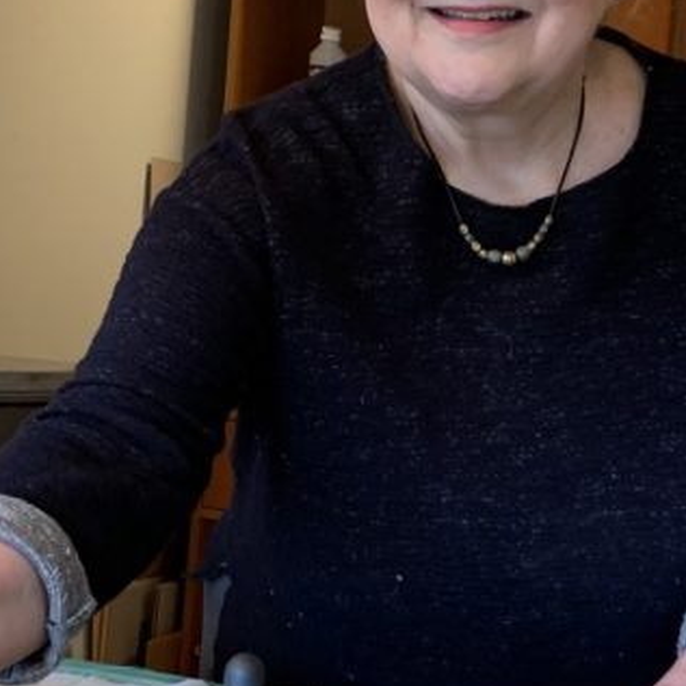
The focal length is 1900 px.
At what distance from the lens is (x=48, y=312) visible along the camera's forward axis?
350 cm

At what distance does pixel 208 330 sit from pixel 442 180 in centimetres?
24

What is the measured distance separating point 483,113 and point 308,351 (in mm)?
223

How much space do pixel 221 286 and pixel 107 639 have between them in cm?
230

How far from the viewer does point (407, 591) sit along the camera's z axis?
1.43 m

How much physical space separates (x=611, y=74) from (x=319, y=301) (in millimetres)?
327

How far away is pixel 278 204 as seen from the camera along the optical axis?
1460mm

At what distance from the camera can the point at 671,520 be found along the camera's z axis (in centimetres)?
143

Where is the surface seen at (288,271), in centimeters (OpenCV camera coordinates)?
(-4, -5, 144)

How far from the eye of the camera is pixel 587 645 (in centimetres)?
143

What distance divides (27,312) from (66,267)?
0.16 metres

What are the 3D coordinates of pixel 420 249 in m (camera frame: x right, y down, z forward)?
(0.06, -0.07, 1.47)

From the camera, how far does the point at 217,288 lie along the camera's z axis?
4.60 ft

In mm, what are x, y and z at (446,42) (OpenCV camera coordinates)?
(75, -216, 1367)

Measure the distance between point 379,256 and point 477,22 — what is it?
0.68 feet

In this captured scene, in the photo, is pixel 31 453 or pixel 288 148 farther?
pixel 288 148

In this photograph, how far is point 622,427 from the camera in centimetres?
144

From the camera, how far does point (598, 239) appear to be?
148cm

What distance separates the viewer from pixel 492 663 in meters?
1.43
